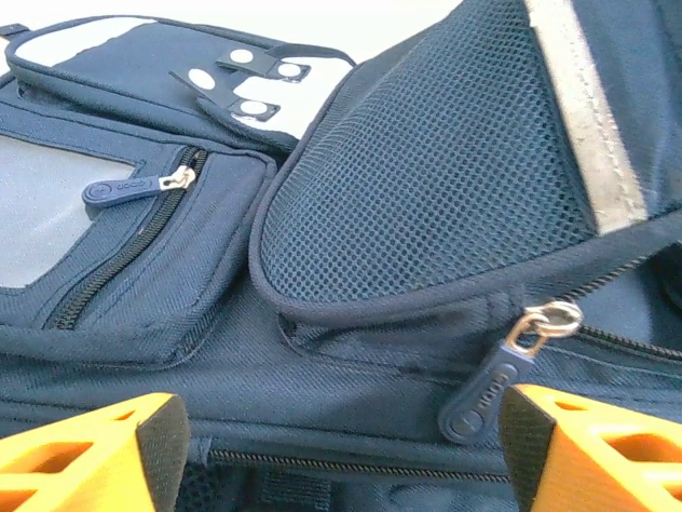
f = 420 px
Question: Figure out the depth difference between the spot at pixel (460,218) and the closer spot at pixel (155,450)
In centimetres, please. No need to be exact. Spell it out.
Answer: Three centimetres.

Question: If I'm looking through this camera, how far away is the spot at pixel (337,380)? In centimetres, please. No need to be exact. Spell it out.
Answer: Thirteen centimetres.

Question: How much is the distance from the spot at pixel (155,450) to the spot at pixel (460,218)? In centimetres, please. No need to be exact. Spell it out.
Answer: Nine centimetres.

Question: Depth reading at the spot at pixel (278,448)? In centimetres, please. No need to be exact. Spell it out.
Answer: Thirteen centimetres.

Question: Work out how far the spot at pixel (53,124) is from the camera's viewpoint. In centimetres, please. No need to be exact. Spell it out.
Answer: Twenty centimetres.

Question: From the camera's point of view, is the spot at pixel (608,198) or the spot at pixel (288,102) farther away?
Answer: The spot at pixel (288,102).

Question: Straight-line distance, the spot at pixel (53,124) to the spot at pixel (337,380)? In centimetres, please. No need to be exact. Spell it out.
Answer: Eighteen centimetres.

